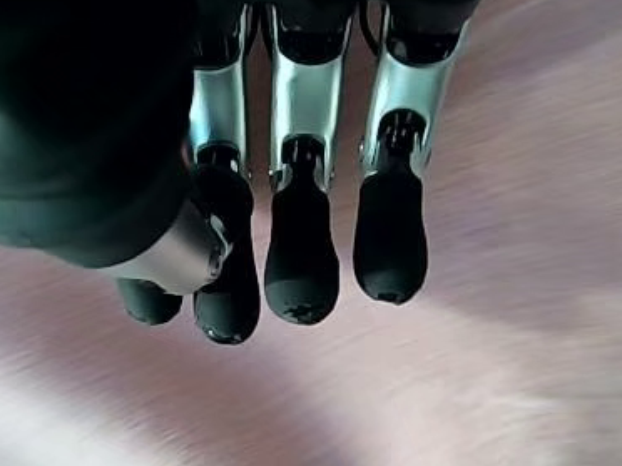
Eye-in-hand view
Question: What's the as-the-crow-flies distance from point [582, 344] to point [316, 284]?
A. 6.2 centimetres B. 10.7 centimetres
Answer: B.

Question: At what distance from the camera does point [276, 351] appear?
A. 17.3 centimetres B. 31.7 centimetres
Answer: A.

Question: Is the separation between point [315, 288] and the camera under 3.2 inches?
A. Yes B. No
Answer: B.

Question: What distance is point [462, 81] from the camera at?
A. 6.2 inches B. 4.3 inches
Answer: A.

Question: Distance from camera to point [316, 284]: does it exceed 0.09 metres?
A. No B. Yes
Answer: B.

